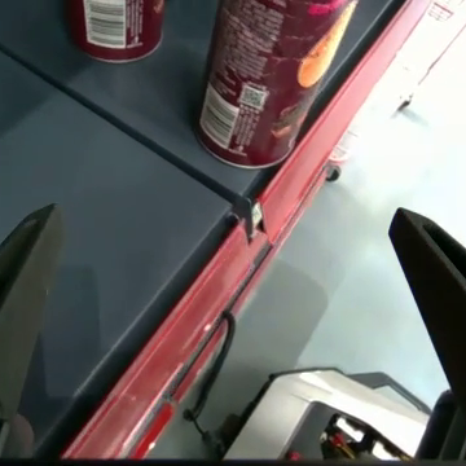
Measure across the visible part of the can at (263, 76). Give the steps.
Actual size ≈ 5.8 cm
Opposite edges: (208, 65), (317, 87)
Size in pixels = √((317 − 208)² + (87 − 65)²) = 111 px
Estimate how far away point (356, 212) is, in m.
1.463
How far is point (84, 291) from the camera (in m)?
0.216
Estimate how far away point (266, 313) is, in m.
1.221
